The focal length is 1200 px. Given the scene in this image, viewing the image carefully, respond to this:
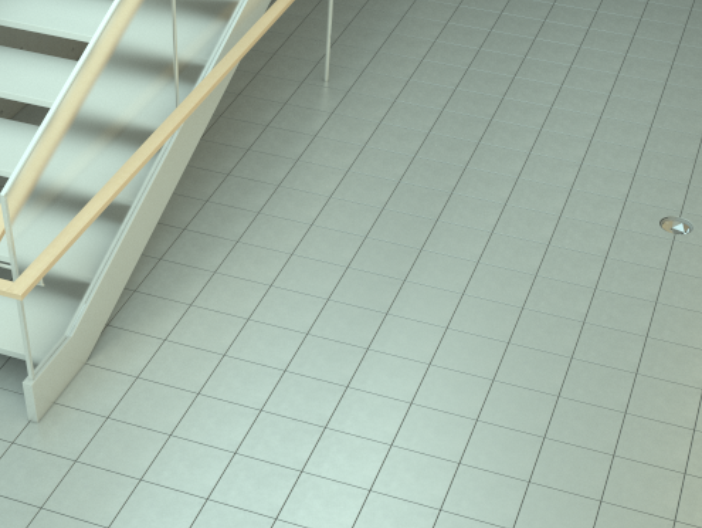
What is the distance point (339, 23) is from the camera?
9.30 m

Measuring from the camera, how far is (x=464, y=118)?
8194mm

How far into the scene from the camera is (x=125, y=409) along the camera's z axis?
18.5ft

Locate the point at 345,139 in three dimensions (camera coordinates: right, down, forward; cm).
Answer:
(-5, -74, 788)

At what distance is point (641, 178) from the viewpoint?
769cm

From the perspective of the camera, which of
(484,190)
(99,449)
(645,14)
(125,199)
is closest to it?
(99,449)

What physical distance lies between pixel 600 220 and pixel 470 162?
0.93 meters

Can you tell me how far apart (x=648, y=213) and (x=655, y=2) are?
3.05 m

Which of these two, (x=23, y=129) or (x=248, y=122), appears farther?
(x=248, y=122)

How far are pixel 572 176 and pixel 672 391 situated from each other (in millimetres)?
2016

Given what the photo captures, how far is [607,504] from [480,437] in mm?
668

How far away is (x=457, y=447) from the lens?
555 centimetres

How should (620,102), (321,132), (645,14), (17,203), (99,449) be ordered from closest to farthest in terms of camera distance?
1. (17,203)
2. (99,449)
3. (321,132)
4. (620,102)
5. (645,14)

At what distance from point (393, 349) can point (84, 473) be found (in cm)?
172

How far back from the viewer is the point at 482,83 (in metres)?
8.63

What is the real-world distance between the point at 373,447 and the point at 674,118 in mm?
3859

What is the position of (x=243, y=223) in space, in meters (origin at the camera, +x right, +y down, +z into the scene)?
(-0.61, -0.21, 7.02)

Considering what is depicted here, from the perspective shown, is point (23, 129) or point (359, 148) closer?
point (23, 129)

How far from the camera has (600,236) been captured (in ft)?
23.4

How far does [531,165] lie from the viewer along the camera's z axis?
774cm

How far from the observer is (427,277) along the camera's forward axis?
668 centimetres

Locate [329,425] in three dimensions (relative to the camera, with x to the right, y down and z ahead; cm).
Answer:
(-10, 75, 563)

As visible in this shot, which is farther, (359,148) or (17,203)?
(359,148)
